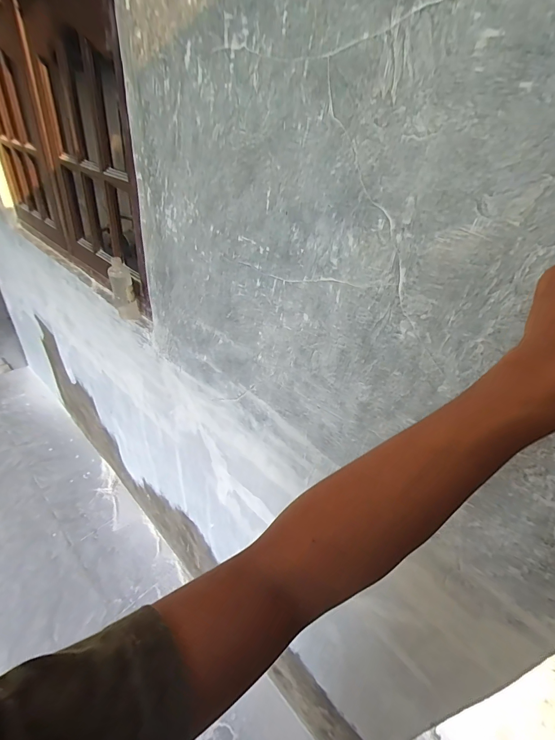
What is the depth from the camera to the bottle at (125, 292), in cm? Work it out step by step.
Edge pixels: (115, 256), (129, 320)
True size across the line of sight ≈ 17.0 cm
Size in pixels = √((129 - 115)² + (320 - 256)²) = 66 px
Focal length ≈ 340 px
Distance from the camera = focal length × true size / size in pixels = 340 × 17.0 / 66 = 87.6 cm
